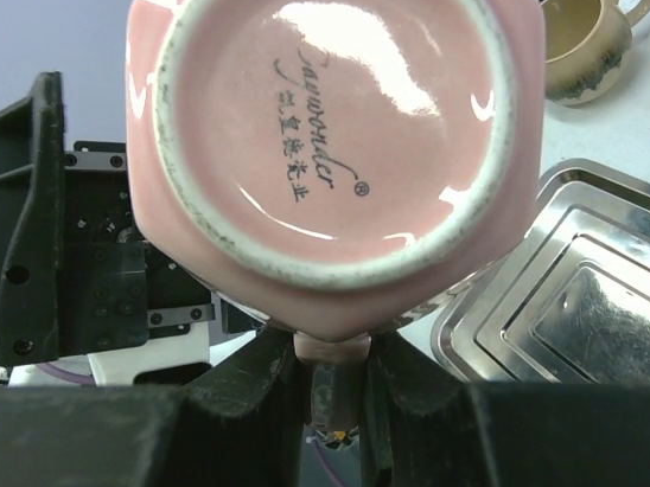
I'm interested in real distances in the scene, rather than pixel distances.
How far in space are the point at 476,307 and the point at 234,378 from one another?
45.5 centimetres

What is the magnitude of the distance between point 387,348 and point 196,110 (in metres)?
0.061

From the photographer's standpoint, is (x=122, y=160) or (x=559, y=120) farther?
(x=559, y=120)

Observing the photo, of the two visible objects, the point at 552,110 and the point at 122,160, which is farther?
the point at 552,110

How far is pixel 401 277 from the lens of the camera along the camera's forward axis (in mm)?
63

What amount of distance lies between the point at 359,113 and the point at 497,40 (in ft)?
0.066

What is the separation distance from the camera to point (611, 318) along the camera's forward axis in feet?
1.305

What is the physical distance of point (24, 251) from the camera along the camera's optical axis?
0.594ft

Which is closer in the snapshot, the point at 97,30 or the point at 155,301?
the point at 155,301

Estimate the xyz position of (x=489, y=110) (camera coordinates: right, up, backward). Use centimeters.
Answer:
(2.2, 1.8, -6.2)

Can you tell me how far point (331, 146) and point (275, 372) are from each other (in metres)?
0.045

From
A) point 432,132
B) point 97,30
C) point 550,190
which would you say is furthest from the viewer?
point 97,30

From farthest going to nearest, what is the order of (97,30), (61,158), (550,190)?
1. (97,30)
2. (550,190)
3. (61,158)

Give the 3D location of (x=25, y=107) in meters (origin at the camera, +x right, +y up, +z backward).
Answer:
(-0.108, 0.049, -0.172)

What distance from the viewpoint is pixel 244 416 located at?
60mm

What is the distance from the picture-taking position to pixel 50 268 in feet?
0.618

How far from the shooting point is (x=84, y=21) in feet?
1.808

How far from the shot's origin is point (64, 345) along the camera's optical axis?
207 millimetres

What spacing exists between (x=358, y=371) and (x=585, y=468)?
0.258ft

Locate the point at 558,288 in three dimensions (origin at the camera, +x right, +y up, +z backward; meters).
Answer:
(0.226, -0.044, -0.441)

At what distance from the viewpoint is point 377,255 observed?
0.062 meters

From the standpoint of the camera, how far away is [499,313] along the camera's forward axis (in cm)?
47.6

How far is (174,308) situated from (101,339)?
0.038 metres
